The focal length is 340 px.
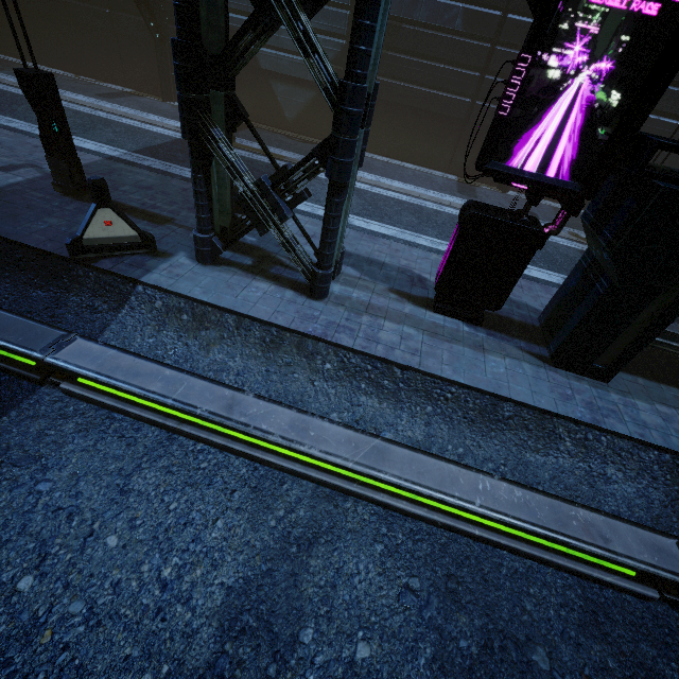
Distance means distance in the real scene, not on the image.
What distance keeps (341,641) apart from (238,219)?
7.58m

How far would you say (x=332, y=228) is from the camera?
6.13 metres

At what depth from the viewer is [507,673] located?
405 cm

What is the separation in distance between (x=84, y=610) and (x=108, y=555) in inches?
21.4

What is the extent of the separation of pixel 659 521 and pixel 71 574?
870cm

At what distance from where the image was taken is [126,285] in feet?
21.9

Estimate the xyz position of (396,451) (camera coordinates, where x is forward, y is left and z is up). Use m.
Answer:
(5.18, -0.87, -1.71)

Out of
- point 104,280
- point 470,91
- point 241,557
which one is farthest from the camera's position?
point 470,91

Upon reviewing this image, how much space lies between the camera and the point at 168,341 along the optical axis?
21.5 feet

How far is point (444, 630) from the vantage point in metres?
4.25

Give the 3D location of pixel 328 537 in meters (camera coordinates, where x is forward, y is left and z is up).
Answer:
(4.80, 0.16, -2.80)

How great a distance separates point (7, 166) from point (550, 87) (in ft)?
41.9

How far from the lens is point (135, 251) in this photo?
717 centimetres

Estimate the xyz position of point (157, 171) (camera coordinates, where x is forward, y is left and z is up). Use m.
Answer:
(10.71, 5.74, 5.31)

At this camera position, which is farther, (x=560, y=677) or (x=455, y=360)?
(x=455, y=360)

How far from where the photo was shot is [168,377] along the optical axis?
5449 mm

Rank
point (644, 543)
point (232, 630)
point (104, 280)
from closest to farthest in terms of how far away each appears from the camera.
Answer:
point (232, 630) → point (644, 543) → point (104, 280)

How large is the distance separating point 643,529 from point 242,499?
5867 millimetres

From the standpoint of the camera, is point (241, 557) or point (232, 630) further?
point (241, 557)

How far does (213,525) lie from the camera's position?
15.3 ft

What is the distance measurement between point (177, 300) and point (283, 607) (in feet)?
17.4

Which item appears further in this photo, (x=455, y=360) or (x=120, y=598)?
(x=455, y=360)

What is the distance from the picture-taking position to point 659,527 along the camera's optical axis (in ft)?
18.5
